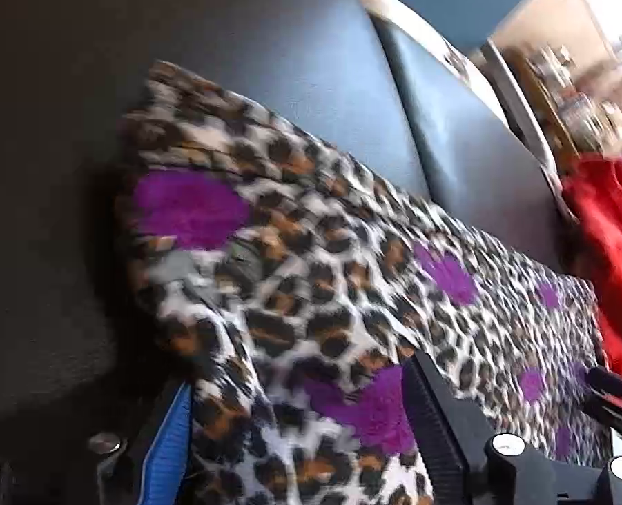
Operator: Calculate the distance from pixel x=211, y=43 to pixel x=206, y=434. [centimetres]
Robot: approx. 19.0cm
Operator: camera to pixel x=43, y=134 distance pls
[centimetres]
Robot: approx. 12.4cm
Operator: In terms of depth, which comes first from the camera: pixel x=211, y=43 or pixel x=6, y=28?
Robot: pixel x=6, y=28
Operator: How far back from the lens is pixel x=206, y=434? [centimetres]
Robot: approx. 9.8cm
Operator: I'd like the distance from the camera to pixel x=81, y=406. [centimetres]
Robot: approx. 10.1cm
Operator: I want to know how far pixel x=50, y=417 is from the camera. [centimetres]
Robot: approx. 9.4cm
